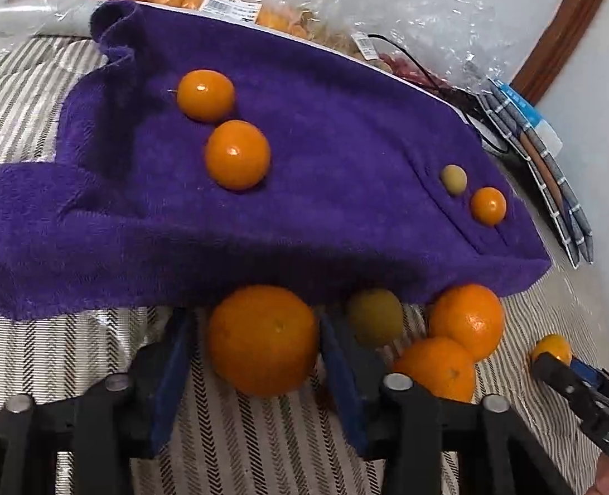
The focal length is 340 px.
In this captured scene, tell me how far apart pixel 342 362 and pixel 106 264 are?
3.03 inches

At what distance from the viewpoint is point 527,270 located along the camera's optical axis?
0.699 feet

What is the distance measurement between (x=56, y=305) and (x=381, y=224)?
175 millimetres

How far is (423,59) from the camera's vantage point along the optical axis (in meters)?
0.360

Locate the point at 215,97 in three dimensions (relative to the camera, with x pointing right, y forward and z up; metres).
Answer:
(-0.047, 0.170, 0.082)

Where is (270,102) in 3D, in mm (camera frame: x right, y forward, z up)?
(-23, 230, 104)

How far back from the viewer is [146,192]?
0.141 meters

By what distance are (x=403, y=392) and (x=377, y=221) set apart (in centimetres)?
13.9

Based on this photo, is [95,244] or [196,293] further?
[196,293]

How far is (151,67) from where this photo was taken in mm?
187

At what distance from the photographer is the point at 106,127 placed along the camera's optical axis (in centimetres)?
12.2

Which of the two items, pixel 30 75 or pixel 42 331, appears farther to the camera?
pixel 30 75

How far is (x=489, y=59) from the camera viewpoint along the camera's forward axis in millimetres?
481

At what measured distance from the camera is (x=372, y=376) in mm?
84

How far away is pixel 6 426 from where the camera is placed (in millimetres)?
46

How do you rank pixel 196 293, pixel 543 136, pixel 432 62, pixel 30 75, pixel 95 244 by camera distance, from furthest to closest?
pixel 543 136, pixel 432 62, pixel 30 75, pixel 196 293, pixel 95 244

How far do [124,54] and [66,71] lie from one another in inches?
3.47

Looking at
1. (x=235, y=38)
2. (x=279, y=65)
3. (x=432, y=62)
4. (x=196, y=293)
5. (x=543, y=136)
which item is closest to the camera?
(x=196, y=293)

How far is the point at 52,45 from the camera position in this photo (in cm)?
17.5

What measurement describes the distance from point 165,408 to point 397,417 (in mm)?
56

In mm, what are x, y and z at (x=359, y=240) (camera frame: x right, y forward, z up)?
(30, 187, 3)

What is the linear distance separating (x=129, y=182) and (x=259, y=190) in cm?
6.6

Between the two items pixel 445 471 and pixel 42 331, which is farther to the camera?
pixel 445 471
